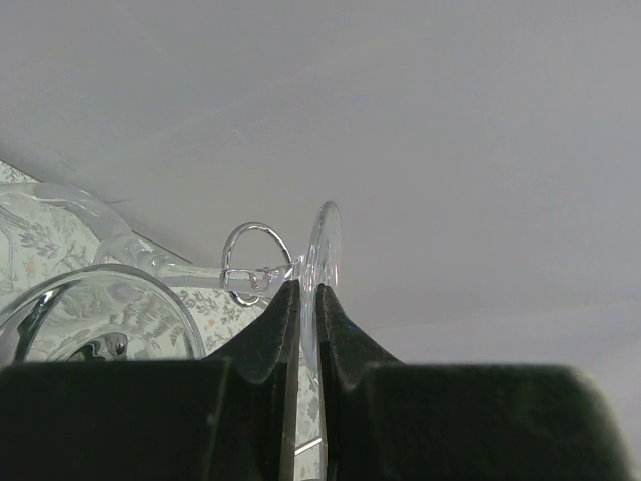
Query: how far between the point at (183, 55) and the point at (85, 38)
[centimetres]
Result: 7.5
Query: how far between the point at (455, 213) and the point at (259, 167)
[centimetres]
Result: 28.4
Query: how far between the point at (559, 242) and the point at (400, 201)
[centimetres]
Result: 29.6
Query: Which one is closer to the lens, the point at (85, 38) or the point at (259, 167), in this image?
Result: point at (85, 38)
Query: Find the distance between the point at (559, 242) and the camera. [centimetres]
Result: 62.0
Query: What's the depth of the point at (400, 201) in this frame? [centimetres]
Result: 52.7
